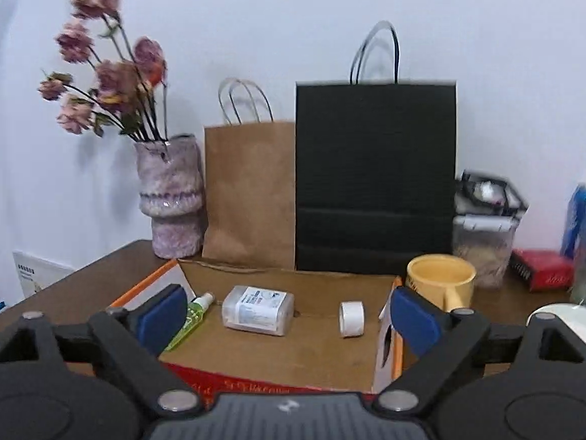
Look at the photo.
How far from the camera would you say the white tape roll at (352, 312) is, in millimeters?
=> The depth is 448 mm.
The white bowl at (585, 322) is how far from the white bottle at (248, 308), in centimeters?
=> That's roughly 42.9 cm.
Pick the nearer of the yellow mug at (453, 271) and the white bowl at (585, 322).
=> That's the white bowl.
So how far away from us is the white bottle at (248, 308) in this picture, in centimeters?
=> Close to 47.2 cm.
